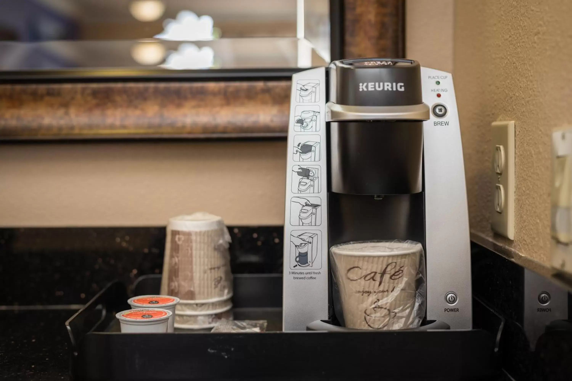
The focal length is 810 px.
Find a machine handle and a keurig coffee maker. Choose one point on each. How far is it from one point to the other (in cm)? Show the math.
Machine handle: pixel (376, 113), depth ≈ 75.0 cm
Keurig coffee maker: pixel (374, 184), depth ≈ 77.1 cm
Difference across the image ≈ 6.6 cm
Depth difference = 77.1 - 75.0 = 2.1 cm
Distance = sqrt(difference across the image^2 + depth difference^2) = sqrt(6.6^2 + 2.1^2) = 6.9 cm
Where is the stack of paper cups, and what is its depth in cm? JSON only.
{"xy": [198, 270], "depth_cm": 92.0}
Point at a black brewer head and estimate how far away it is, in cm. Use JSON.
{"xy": [377, 82], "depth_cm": 75.6}
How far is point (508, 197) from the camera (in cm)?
84.4
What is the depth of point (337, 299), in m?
0.811
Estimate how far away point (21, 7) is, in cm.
105.1
